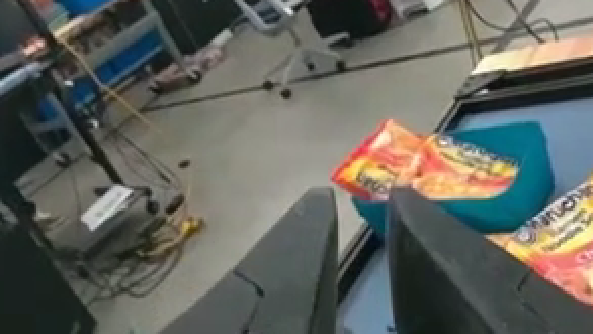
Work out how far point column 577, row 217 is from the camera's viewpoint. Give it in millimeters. 541 millimeters
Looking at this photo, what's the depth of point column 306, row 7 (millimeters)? 4371 millimeters
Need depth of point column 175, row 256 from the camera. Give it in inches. 118 inches
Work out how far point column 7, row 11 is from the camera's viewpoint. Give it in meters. 3.13 meters
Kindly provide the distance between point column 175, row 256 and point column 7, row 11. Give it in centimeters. 145 centimeters
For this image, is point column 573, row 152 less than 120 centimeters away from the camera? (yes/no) yes
